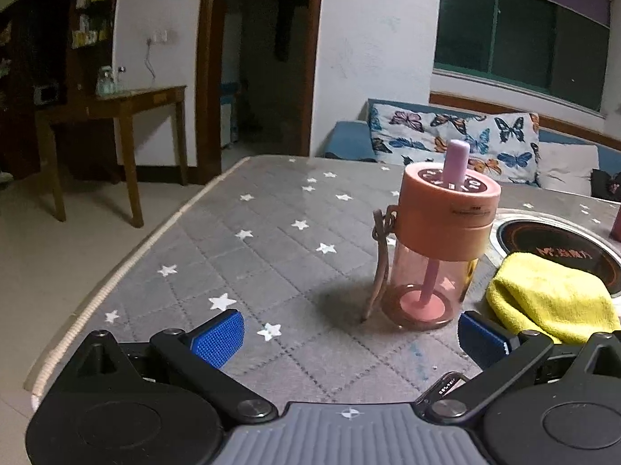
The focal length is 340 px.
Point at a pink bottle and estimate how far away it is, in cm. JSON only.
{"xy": [448, 204], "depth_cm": 23.4}
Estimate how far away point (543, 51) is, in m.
2.40
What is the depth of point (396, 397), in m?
0.23
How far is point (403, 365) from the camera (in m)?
0.26
